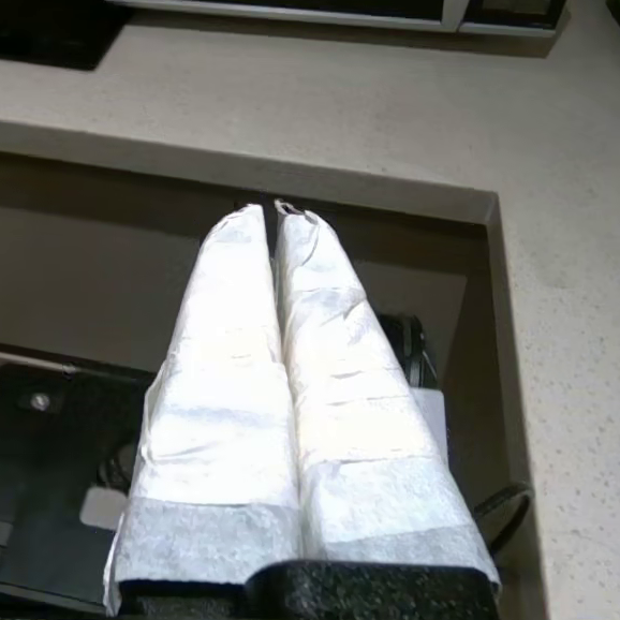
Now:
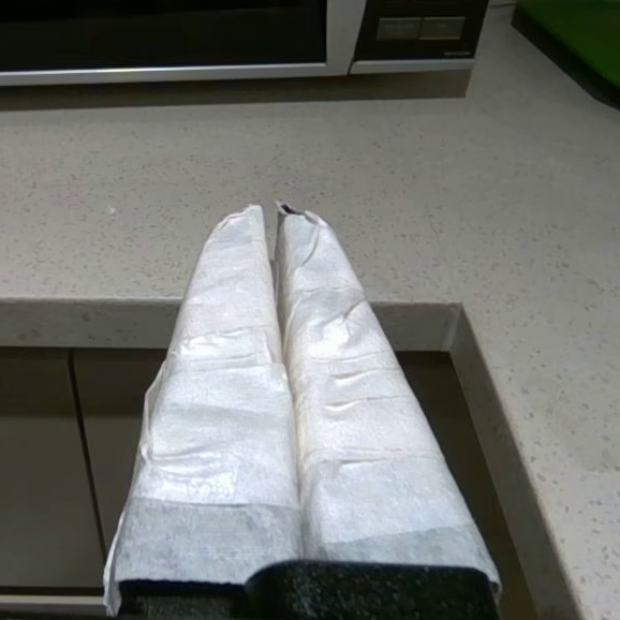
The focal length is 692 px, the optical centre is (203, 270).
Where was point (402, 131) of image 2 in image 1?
[489, 78]
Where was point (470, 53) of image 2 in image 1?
[551, 25]
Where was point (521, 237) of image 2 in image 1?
[552, 159]
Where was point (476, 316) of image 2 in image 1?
[504, 201]
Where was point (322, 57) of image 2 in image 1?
[439, 17]
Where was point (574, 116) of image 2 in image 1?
out of view
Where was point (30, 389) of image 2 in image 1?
[207, 217]
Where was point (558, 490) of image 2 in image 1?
[523, 290]
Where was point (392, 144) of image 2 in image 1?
[479, 86]
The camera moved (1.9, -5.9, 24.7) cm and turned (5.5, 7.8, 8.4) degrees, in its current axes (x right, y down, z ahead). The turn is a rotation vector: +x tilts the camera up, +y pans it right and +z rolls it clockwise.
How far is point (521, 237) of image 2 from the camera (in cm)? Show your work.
Match in image 1: (552, 159)
Lens distortion: small
Without the rotation = (552, 159) rotated by (-5.5, -7.8, -8.4) degrees = (424, 191)
Shift in x = 424 − 521 = -97 px
Pixels from centre = 424 − 203 = 221 px
Depth = (focal length × move right − pixels from centre × move ahead) ÷ shift = (692 × 1.9 − 221 × 24.7) ÷ (-97) = (1314.8 − 5458.7) ÷ (-97) = -4143.9 ÷ (-97) = 42.7 cm
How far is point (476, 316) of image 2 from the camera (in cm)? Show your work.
Match in image 1: (504, 201)
Lens distortion: small
Without the rotation = (504, 201) rotated by (-5.5, -7.8, -8.4) degrees = (388, 235)
Shift in x = 388 − 476 = -88 px
Pixels from centre = 388 − 203 = 185 px
Depth = (focal length × move right − pixels from centre × move ahead) ÷ shift = (692 × 1.9 − 185 × 24.7) ÷ (-88) = (1314.8 − 4569.5) ÷ (-88) = -3254.7 ÷ (-88) = 37.0 cm
